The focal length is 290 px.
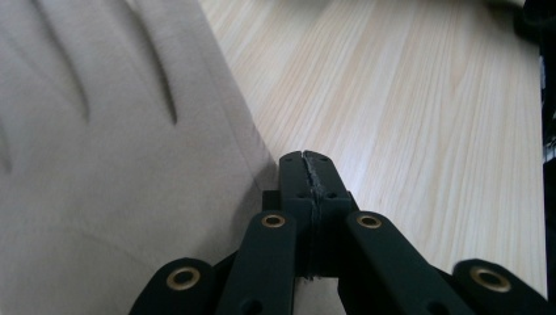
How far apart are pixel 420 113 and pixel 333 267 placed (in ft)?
0.39

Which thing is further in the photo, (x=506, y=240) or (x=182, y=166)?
(x=506, y=240)

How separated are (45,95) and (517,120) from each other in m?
0.26

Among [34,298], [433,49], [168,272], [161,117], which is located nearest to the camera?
[168,272]

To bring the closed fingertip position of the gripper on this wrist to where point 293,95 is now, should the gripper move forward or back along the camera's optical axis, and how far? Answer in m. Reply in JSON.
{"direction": "forward", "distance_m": 0.031}

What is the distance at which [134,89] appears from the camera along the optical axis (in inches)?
4.87

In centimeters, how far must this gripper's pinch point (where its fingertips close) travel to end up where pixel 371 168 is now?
4.5

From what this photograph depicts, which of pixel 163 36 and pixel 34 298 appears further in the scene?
pixel 163 36

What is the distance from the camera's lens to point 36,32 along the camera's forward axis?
122mm

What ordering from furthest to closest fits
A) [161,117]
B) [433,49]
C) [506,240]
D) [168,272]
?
1. [433,49]
2. [506,240]
3. [161,117]
4. [168,272]

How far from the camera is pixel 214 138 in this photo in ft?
0.41

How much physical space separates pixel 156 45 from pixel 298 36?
0.08 m

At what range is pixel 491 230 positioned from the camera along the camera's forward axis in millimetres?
145

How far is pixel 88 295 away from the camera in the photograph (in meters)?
0.09

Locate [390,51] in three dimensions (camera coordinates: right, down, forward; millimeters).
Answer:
(69, -65, 175)

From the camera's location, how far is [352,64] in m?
0.16

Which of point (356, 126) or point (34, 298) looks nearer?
point (34, 298)

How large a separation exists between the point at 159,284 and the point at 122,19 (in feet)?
0.43

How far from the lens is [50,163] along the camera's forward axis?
105 mm

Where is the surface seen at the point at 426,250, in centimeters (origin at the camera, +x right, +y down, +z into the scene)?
(6.9, 4.3, 13.2)

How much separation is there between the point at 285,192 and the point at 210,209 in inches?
1.73

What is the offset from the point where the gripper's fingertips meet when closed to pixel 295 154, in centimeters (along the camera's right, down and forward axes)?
(-0.3, -0.9, 0.1)

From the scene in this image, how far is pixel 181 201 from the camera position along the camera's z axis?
0.367ft

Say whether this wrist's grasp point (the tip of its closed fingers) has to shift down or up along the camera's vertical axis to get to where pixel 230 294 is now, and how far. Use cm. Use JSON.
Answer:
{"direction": "down", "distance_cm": 1.7}

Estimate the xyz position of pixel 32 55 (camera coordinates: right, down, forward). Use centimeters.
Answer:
(-10.2, -4.2, 11.8)

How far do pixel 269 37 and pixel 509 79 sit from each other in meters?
0.17

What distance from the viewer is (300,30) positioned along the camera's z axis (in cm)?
16.3
